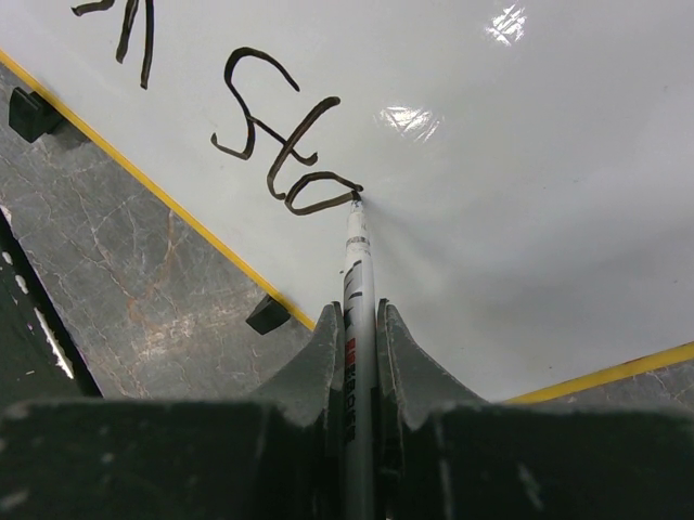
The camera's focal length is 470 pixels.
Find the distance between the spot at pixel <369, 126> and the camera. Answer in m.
Roughly 0.162m from the viewpoint.
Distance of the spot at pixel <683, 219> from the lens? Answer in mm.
Maybe 130mm.
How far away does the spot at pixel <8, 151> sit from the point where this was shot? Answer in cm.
26.4cm.
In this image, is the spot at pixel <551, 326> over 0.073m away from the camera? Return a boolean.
True
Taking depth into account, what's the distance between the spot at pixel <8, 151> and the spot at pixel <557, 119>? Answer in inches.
About 11.0in.
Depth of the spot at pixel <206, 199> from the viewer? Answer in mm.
231mm.
